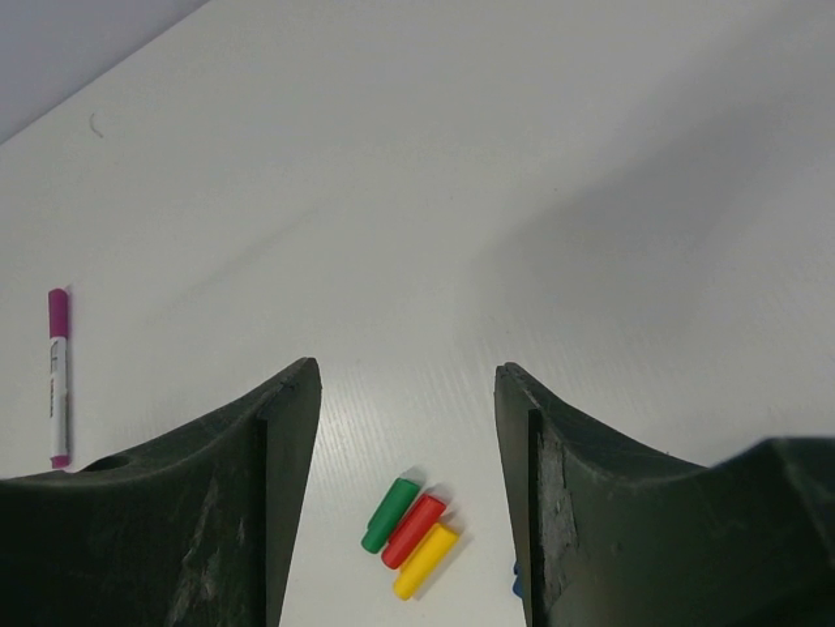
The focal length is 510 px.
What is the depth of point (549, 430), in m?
0.090
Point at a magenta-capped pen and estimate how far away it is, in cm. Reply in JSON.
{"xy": [58, 379], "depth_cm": 38.1}
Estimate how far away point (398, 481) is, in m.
0.268
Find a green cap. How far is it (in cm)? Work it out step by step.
Location: (389, 514)
Opposite edges: (365, 548), (411, 480)
Span in pixels = √((411 - 365)² + (548 - 480)²) = 82 px
True span ≈ 4.2 cm
Distance from the camera = focal length · true span / span in pixels = 510 · 4.2 / 82 = 26.1 cm
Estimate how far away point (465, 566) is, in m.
0.251
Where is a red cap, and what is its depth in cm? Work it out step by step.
Location: (415, 523)
Opposite edges: (387, 566), (436, 497)
Span in pixels = √((436 - 387)² + (566 - 497)²) = 85 px
True span ≈ 4.2 cm
Distance from the camera = focal length · true span / span in pixels = 510 · 4.2 / 85 = 25.2 cm
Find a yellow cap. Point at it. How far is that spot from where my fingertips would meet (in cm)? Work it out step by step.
Where the fingertips would meet: at (416, 368), depth ≈ 14.9 cm
Yellow cap: at (425, 559), depth ≈ 25.0 cm
Ahead = object depth - fingertip depth = 25.0 - 14.9 = 10.1 cm
Right of the fingertips ≈ 0.2 cm
Down from the fingertips ≈ 10.5 cm
Distance = √(ahead² + right² + down²) = √(10.1² + 0.2² + 10.5²) = 14.6 cm
